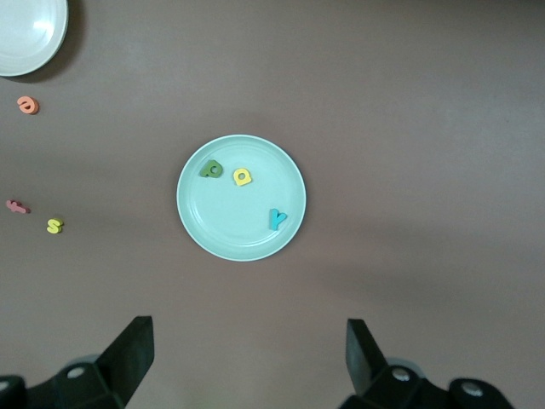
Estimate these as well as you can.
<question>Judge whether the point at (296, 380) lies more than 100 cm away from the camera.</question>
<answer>no</answer>
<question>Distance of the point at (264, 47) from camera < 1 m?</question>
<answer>yes</answer>
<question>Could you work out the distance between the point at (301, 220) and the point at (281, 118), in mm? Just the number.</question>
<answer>161</answer>
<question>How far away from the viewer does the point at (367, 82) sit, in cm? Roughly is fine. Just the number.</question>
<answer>49</answer>
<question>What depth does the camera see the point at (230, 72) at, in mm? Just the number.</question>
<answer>494</answer>
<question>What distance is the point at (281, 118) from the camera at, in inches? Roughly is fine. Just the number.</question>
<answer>20</answer>
